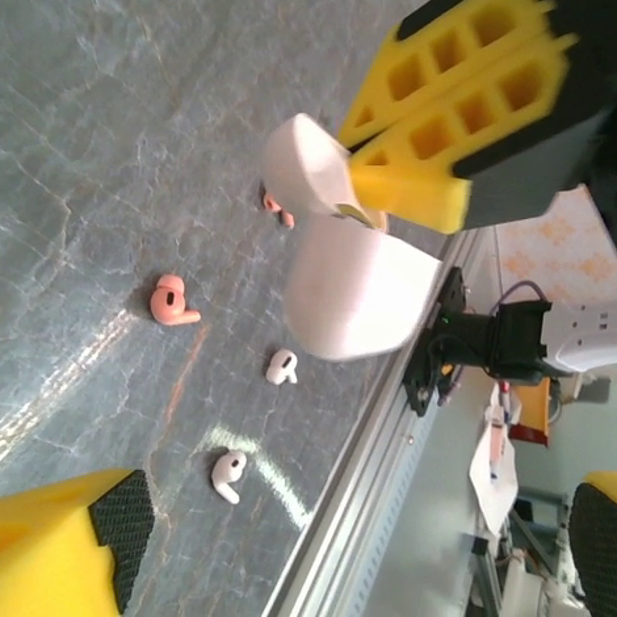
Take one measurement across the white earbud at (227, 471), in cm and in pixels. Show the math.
Actual size ≈ 2.7 cm
Endpoints: (223, 496), (232, 451)
Size in the image = sqrt((232 - 223)^2 + (496 - 451)^2) = 46 px
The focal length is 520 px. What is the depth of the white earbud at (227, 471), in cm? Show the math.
Depth = focal length * actual size / size in the image = 520 * 2.7 / 46 = 30.5 cm
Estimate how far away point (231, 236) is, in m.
0.29
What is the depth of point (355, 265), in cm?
10.2
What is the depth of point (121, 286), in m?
0.23
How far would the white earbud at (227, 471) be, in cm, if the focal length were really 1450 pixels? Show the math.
Depth = focal length * actual size / size in the image = 1450 * 2.7 / 46 = 85.1 cm
